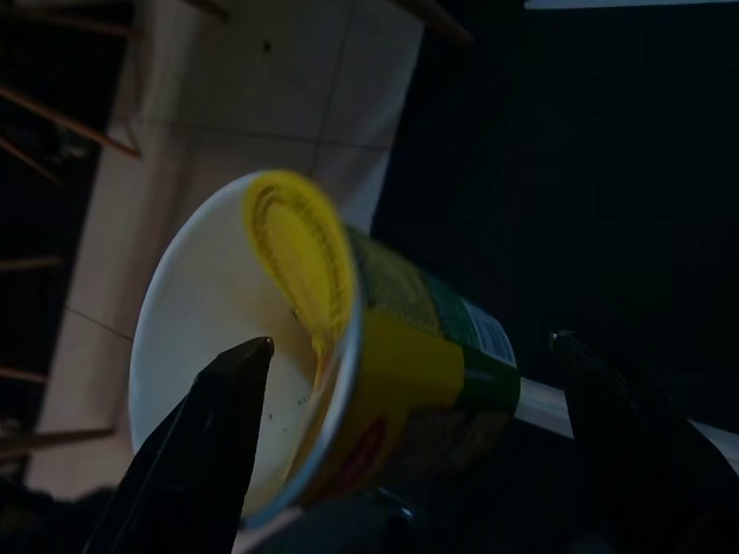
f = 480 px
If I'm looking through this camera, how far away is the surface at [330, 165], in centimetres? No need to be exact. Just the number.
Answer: 90
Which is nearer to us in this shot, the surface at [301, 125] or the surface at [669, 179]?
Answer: surface at [669, 179]
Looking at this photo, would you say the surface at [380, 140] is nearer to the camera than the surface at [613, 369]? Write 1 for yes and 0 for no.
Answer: 0
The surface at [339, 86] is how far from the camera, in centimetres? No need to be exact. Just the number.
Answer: 90
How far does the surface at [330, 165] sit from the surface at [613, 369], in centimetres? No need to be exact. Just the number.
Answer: 85
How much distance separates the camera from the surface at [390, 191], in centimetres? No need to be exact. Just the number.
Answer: 83
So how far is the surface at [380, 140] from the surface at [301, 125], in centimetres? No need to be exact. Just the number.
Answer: 18
